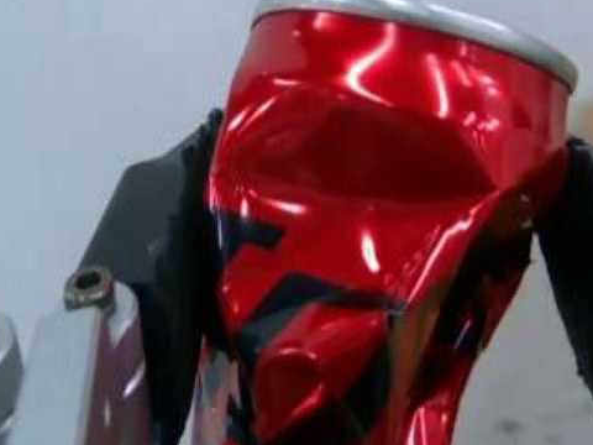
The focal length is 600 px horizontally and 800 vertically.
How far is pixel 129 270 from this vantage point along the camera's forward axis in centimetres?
9.2

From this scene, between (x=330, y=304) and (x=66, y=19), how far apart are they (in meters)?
0.546

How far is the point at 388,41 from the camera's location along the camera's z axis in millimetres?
98

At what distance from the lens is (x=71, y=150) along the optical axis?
2.019ft

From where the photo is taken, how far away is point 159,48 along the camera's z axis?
22.21 inches

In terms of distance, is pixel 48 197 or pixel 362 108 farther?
pixel 48 197

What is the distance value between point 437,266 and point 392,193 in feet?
0.038

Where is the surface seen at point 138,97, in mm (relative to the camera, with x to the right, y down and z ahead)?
(-151, -92, 584)

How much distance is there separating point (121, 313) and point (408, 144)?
4.7 centimetres

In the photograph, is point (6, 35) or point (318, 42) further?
point (6, 35)

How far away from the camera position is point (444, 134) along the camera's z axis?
9.5cm

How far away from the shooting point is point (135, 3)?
1.811ft

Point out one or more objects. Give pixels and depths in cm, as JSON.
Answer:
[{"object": "can", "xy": [358, 258], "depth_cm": 9.5}]

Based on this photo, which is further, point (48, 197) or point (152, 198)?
point (48, 197)

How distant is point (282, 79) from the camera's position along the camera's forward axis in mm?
101

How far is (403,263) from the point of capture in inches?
3.69

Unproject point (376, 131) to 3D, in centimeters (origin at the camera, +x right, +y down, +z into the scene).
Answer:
(1.3, -1.1, 9.6)

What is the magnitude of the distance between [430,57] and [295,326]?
0.039m
